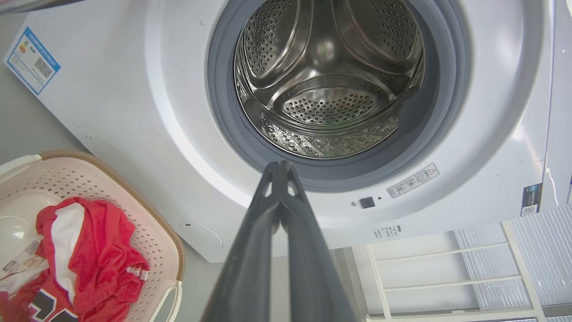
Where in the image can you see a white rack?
(446, 269)

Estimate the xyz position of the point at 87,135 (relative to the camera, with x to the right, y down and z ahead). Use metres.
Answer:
(-0.372, -0.035, 0.403)

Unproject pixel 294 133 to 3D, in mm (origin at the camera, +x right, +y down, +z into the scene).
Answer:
(34, -70, 751)

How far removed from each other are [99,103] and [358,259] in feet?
7.14

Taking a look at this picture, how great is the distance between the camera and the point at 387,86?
65.9 centimetres

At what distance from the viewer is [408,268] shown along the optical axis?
1913 millimetres

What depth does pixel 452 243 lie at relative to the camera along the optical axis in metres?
1.86

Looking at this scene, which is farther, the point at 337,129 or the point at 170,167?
the point at 337,129

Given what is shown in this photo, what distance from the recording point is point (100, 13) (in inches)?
10.71

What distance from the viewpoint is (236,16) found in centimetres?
26.8

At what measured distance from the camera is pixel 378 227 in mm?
402

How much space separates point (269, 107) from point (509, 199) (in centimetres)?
63.3

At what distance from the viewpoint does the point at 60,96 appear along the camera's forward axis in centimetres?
36.4

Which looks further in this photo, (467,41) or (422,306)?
(422,306)

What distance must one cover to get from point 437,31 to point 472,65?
6.2cm

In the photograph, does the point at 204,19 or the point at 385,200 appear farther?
the point at 385,200

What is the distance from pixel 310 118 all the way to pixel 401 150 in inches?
17.75

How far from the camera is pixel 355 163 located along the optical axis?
1.324ft
